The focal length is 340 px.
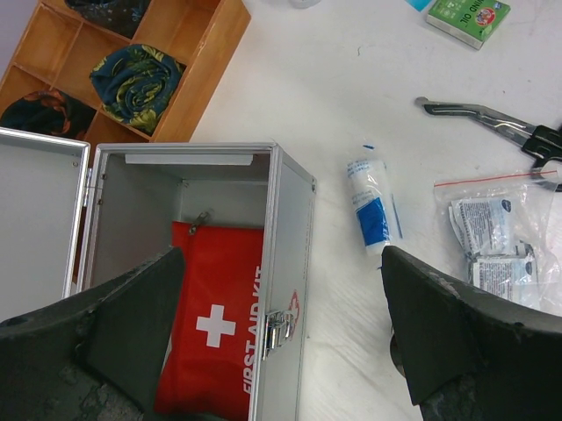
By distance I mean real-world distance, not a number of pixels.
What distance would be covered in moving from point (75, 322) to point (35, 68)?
0.508m

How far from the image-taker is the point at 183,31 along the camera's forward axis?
0.406m

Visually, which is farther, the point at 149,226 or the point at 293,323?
the point at 149,226

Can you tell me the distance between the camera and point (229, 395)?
0.307 meters

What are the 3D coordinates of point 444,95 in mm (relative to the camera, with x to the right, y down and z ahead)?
(144, -104, 309)

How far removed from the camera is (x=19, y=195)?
280 millimetres

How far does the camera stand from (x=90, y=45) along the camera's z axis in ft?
1.337

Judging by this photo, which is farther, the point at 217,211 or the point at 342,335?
the point at 217,211

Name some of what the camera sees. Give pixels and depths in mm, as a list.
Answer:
- medicine kit (295,230): 275 mm
- bandage roll (373,206): 287 mm
- red first-aid pouch (215,324): 303 mm

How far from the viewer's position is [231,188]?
0.361 m

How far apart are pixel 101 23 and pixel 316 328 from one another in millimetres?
398

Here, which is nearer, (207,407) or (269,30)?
(207,407)

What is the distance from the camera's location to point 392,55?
0.328m

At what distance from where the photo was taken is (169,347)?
12.50 inches

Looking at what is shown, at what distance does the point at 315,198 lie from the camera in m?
0.336

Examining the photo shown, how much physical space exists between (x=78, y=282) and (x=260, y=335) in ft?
0.511

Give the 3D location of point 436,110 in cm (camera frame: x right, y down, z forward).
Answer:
(13.5, -8.9, 30.6)

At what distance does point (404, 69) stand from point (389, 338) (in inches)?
9.80
